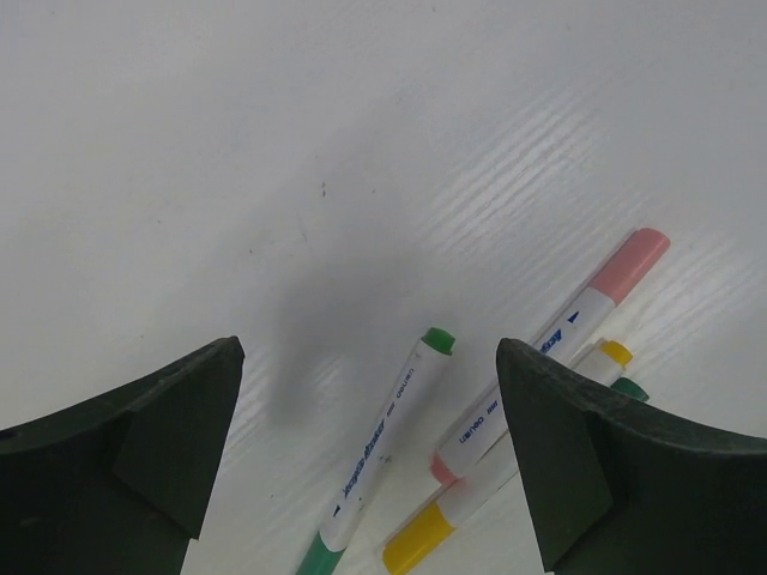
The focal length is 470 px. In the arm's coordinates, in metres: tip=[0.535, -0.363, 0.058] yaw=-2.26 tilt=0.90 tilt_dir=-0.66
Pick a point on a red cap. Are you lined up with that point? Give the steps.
Red cap: pixel (624, 270)
Going straight down, the gripper lands at: (374, 336)
Offset right in the image ~ 0.092 m
Offset up in the image ~ 0.025 m
Image right, in the arm's axes = (cos(yaw), sin(yaw)) = (cos(-2.26), sin(-2.26)) = (-0.636, -0.772)
Image up, in the arm's axes = (-sin(yaw), cos(yaw)) = (0.772, -0.636)
Move = offset right * image right + offset up * image up = 0.092 * (-0.636, -0.772) + 0.025 * (0.772, -0.636) = (-0.039, -0.087) m
Target = tip + move = (0.535, -0.363) + (-0.039, -0.087) = (0.496, -0.450) m
Distance to move = sqrt((-0.039)**2 + (-0.087)**2) = 0.095 m
Lined up (within 0.02 m)? 0.095 >= 0.02, so no
